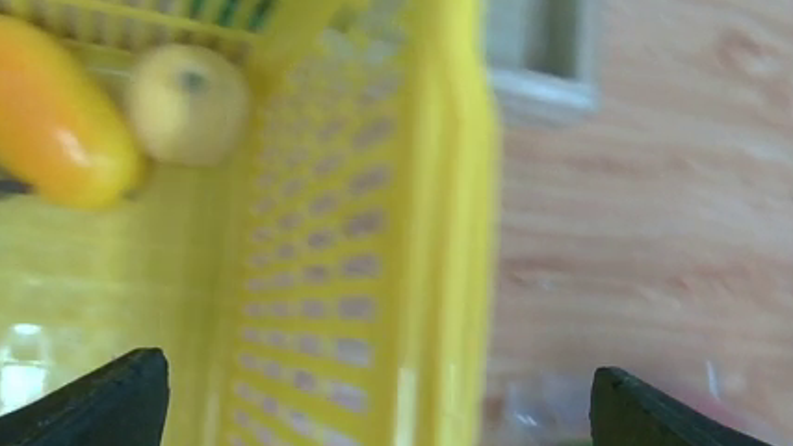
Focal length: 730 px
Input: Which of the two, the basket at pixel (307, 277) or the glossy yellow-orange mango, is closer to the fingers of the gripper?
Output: the basket
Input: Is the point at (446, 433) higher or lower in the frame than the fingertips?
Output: lower
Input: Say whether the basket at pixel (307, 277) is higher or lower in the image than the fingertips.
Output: higher
